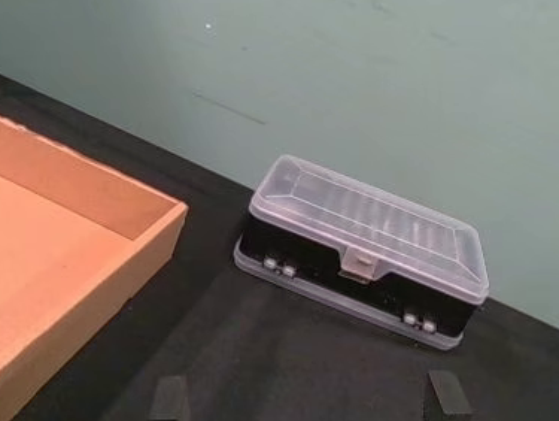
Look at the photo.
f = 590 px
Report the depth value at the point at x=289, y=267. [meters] Approximately 0.369 meters.
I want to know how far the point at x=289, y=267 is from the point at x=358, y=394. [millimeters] About 87 millimeters.
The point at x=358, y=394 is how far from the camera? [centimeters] It's roughly 32.2 centimeters from the lens.
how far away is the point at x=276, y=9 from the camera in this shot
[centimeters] Around 68.6 centimeters.
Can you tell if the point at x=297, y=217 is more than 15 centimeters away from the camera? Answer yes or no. Yes.
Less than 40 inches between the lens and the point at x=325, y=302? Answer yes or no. Yes.
